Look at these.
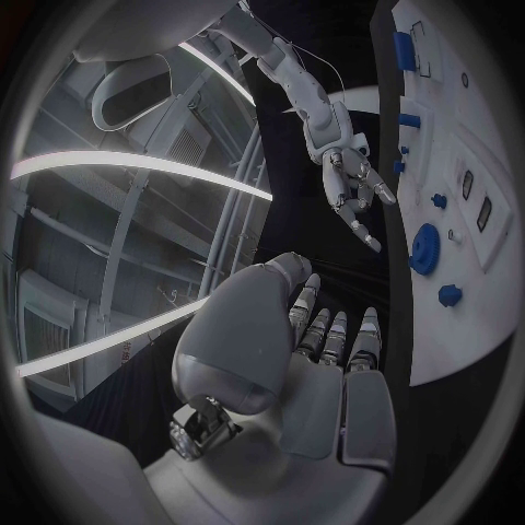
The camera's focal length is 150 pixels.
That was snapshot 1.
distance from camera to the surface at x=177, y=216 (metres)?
2.03 m
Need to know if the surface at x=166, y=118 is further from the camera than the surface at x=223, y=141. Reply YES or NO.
NO
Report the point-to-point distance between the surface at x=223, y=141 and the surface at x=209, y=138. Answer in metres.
0.31 m
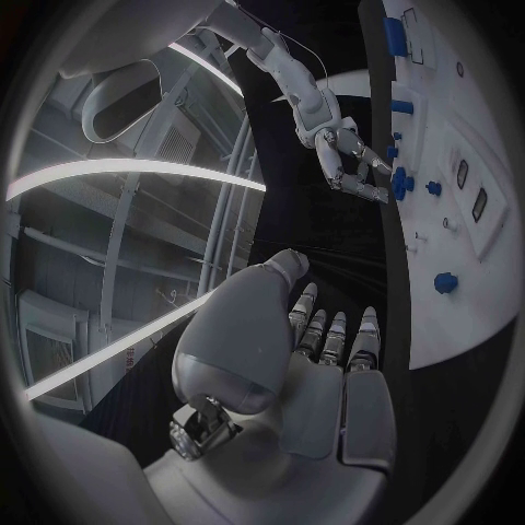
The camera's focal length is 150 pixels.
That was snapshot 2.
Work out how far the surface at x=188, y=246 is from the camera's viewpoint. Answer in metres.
2.05 m
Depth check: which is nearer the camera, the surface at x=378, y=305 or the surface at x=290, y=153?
The surface at x=378, y=305
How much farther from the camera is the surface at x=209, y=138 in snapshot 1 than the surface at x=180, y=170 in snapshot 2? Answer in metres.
1.04 m
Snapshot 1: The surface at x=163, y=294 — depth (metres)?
2.14 m
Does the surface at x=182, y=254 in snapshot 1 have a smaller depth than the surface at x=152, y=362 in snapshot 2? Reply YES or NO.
NO
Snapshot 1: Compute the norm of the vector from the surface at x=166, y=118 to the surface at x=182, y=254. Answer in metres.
1.81 m
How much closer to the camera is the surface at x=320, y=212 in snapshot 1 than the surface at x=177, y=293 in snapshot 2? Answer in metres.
0.91 m
